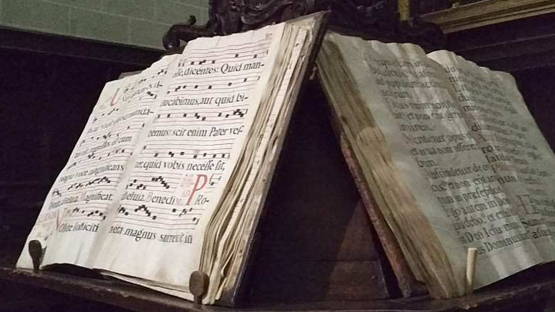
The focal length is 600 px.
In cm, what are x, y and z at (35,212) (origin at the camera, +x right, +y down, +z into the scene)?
(-165, 38, 415)

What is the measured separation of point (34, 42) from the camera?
13.4 ft

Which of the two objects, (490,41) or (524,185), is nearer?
(524,185)

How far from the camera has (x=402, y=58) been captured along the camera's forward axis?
45.3 inches

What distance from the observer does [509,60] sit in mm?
5437

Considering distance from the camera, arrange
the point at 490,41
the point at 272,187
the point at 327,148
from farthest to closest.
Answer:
the point at 490,41, the point at 327,148, the point at 272,187

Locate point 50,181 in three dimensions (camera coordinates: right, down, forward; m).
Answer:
(-1.61, 0.18, 4.32)

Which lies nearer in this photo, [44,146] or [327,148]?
[327,148]

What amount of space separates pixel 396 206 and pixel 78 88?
13.1ft

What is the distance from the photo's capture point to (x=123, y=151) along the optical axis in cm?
115

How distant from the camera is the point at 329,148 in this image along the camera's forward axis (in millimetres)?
1055

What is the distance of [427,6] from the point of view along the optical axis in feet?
19.2

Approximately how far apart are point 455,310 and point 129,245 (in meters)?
0.51

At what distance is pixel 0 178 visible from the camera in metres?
4.14

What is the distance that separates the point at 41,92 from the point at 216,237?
12.6 feet

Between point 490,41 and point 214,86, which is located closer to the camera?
point 214,86

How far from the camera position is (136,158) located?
43.4 inches

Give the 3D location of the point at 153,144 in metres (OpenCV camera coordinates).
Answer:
(-0.22, -0.02, 1.08)

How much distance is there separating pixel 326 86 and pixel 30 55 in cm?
364

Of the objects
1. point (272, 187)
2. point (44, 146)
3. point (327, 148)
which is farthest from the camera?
point (44, 146)

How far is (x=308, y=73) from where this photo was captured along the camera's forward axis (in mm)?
950

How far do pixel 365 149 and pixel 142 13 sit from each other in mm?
4110

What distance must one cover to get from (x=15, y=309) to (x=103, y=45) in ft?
6.29
